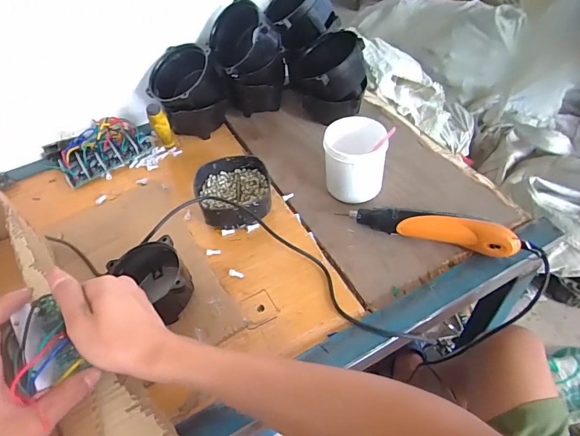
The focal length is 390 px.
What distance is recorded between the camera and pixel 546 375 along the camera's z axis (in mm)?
554

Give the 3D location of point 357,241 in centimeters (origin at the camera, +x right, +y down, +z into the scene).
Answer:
(10.3, 3.5, 60.0)

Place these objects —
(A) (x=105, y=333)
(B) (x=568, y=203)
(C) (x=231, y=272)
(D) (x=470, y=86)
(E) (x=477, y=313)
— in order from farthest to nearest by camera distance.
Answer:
(D) (x=470, y=86)
(B) (x=568, y=203)
(E) (x=477, y=313)
(C) (x=231, y=272)
(A) (x=105, y=333)

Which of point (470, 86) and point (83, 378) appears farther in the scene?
point (470, 86)

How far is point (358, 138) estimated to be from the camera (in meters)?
0.606

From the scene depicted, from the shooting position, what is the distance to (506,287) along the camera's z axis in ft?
2.211

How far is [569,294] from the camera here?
134.2 cm

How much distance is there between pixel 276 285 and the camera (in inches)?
21.95

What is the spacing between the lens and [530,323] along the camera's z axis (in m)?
1.384

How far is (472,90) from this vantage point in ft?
5.496

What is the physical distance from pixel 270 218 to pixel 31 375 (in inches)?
15.42

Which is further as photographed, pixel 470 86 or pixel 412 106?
pixel 470 86

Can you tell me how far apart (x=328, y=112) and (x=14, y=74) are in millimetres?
582

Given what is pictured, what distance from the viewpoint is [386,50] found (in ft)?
3.172

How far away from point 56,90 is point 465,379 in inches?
35.80

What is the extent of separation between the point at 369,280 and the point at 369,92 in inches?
21.06

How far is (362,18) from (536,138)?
973 mm

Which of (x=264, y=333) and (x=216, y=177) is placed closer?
(x=264, y=333)

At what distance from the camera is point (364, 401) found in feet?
0.981

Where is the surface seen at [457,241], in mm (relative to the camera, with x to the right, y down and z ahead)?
(238, 33, 560)

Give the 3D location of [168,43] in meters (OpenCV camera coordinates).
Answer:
(-0.245, -0.353, 0.795)

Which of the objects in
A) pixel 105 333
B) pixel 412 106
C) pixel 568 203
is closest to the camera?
pixel 105 333

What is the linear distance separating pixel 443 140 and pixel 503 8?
0.592m
